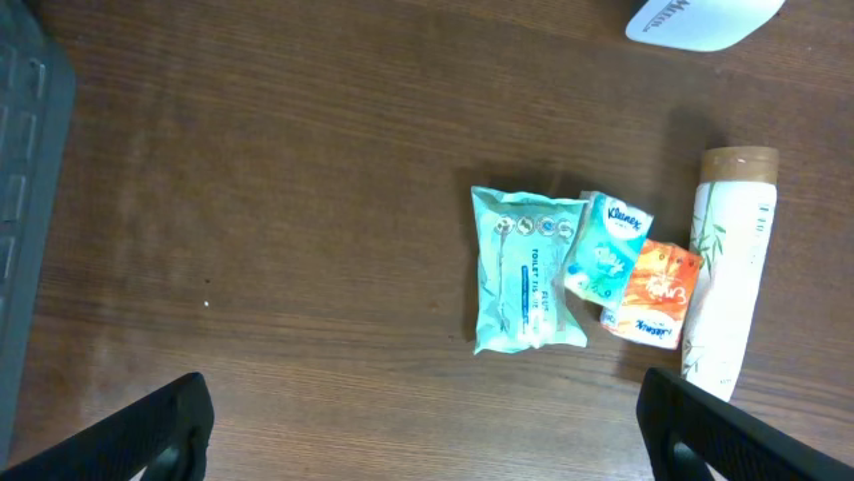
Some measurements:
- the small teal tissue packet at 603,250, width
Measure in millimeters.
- 48 millimeters
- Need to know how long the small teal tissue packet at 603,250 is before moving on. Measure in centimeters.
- 7.5 centimeters
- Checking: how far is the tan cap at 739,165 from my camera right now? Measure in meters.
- 0.308 meters
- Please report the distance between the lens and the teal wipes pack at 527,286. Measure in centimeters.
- 31.0 centimeters
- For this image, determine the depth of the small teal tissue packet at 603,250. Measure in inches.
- 12.3 inches
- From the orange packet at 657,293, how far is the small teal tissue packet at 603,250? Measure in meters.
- 0.057 meters
